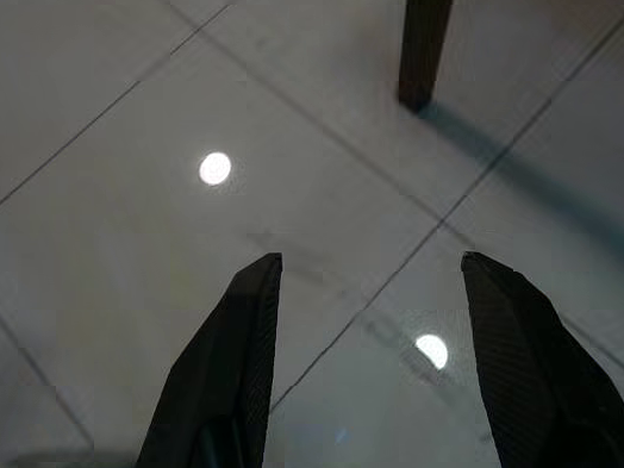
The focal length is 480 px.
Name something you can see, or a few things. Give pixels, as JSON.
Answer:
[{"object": "table leg", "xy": [431, 13]}]

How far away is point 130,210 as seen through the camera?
0.815 m

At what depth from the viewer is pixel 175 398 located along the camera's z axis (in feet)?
0.244

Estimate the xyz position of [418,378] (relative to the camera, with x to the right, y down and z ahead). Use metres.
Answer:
(0.148, 0.200, 0.687)

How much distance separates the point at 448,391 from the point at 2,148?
84.8 centimetres

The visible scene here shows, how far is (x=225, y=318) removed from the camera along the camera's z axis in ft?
0.284

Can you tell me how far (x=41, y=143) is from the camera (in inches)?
34.01

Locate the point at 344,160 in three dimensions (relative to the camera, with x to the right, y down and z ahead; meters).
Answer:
(0.054, -0.122, 0.795)

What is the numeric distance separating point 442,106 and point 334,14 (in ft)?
0.873

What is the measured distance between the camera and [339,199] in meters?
0.776

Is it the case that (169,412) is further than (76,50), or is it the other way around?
(76,50)

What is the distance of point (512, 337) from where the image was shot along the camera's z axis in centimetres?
8.5

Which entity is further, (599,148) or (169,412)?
(599,148)

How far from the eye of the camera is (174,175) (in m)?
0.820

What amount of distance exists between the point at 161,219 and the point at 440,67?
54.0 centimetres

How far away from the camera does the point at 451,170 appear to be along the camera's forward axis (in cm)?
77.9

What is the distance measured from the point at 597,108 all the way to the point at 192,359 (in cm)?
90.0
